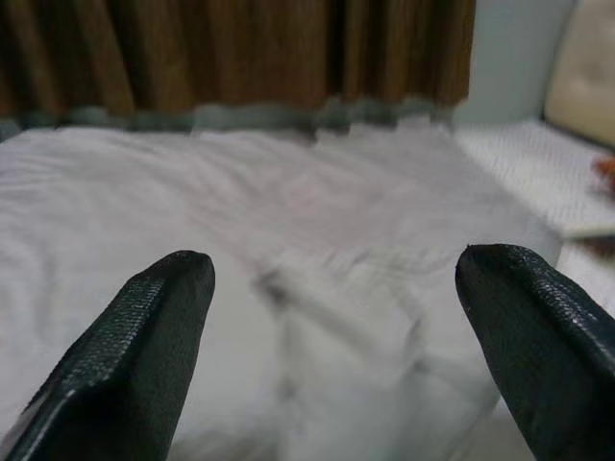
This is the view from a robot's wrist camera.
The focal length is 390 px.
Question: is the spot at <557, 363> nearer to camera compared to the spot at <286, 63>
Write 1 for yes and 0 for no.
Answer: 1

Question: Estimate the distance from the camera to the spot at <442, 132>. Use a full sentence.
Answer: Along the camera's viewing axis, the spot at <442, 132> is 114.0 cm out.

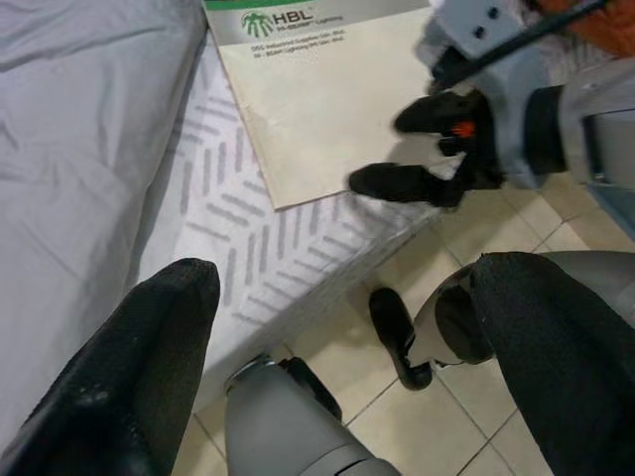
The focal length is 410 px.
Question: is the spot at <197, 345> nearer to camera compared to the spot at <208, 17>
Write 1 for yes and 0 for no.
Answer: 1

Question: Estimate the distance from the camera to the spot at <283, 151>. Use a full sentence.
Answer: Along the camera's viewing axis, the spot at <283, 151> is 29.8 cm out.

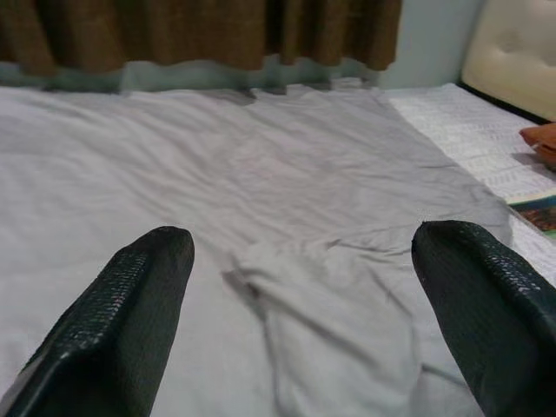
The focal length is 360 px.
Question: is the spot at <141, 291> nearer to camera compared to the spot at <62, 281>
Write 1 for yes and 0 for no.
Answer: 1

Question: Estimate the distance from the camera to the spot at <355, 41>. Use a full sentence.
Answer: Along the camera's viewing axis, the spot at <355, 41> is 103.4 cm out.

